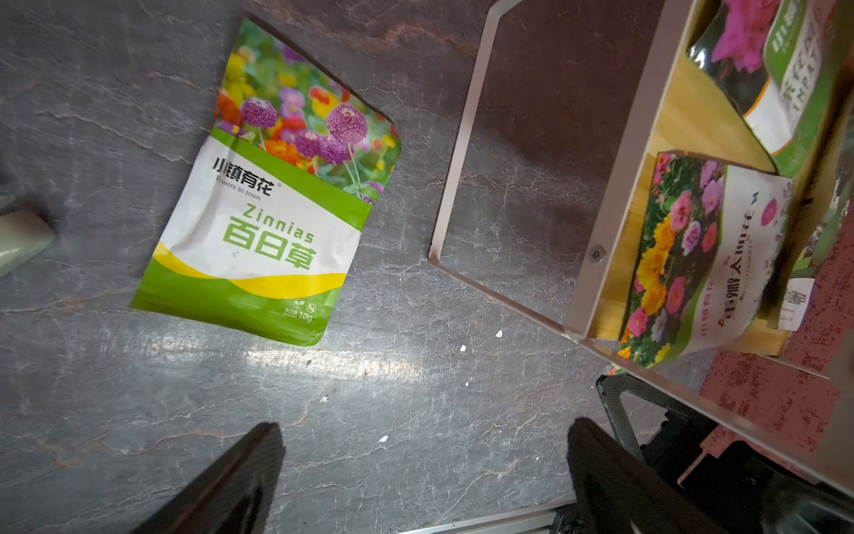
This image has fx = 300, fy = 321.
[request] How much do the fingers need to go left or right to get in line with the zinnia packet at pixel (298, 154)?
[A] right 0.085 m [B] left 0.085 m
[reply] B
[request] Along the gripper's pointing direction, how far is the fingertip plane from the zinnia packet at pixel (298, 154)?
[A] 0.052 m [B] 0.150 m [C] 0.089 m
[reply] B
[request] In the wrist image, what vertical offset does the seed bag at pixel (772, 47) have from the end effector's pointing axis?
[A] down 0.109 m [B] up 0.109 m
[reply] B
[request] Looking at the gripper, is the seed bag at pixel (772, 47) off to its left or its right?
[A] left [B] right
[reply] B
[request] Up or down, and how much, to bring the fingers in line with the zinnia packet at pixel (298, 154) in the wrist camera picture?
[A] up 0.059 m [B] down 0.059 m
[reply] A
